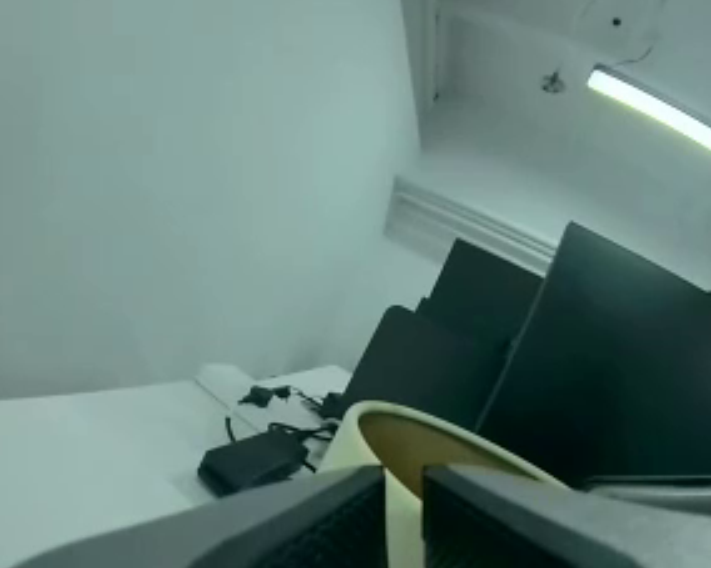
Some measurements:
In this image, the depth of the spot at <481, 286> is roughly 70 cm.
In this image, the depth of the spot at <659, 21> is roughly 169 cm.
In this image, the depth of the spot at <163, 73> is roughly 88 cm.
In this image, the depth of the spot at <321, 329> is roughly 290 cm.
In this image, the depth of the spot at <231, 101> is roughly 115 cm.
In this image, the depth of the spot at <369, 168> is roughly 245 cm.
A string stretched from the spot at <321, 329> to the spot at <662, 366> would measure 264 cm.
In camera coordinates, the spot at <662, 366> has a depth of 34 cm.
